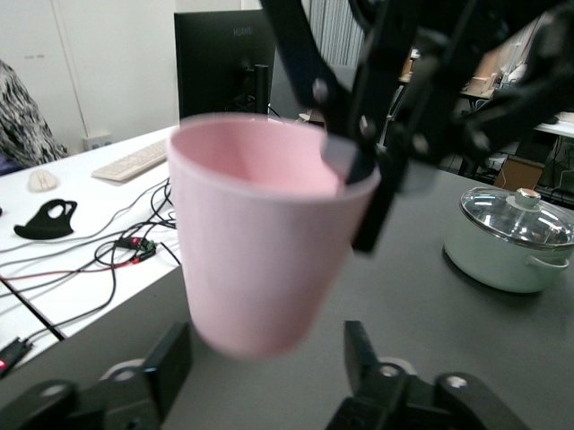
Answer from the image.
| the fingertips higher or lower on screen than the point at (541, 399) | higher |
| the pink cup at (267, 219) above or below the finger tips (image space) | above |
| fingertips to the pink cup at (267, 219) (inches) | 3.1 |
